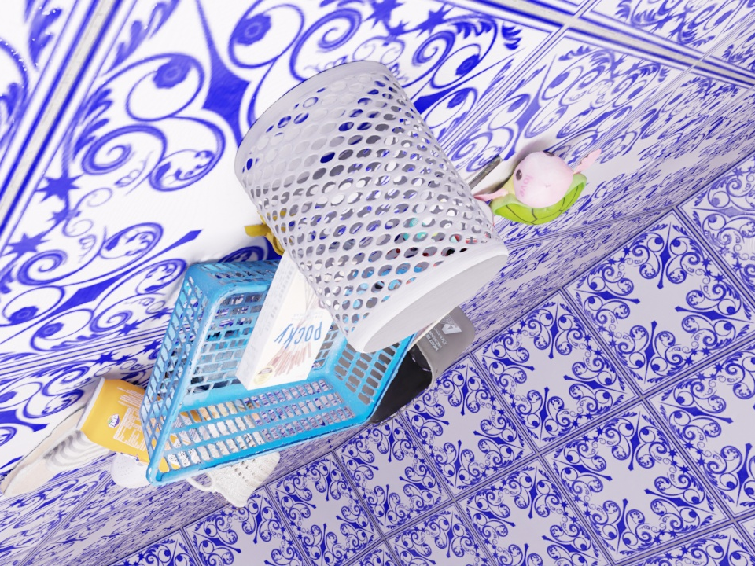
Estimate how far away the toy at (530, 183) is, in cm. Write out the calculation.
Opposite edges: (509, 219), (600, 150)
Actual size ≈ 16.6 cm
Size in the image = √((600 - 509)² + (219 - 150)²) = 114 px
Focal length ≈ 720 px
Depth = focal length · actual size / size in the image = 720 · 16.6 / 114 = 104.8 cm
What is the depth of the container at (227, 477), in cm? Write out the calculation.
Opposite edges: (188, 482), (280, 455)
Actual size ≈ 17.5 cm
Size in the image = √((280 - 188)² + (482 - 455)²) = 96 px
Depth = focal length · actual size / size in the image = 720 · 17.5 / 96 = 131.2 cm
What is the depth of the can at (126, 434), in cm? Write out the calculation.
Opposite edges: (79, 422), (176, 461)
Actual size ≈ 12.5 cm
Size in the image = √((176 - 79)² + (461 - 422)²) = 105 px
Depth = focal length · actual size / size in the image = 720 · 12.5 / 105 = 85.7 cm
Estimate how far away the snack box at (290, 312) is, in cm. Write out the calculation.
Opposite edges: (296, 265), (246, 389)
Actual size ≈ 13.2 cm
Size in the image = √((296 - 246)² + (389 - 265)²) = 134 px
Depth = focal length · actual size / size in the image = 720 · 13.2 / 134 = 70.9 cm
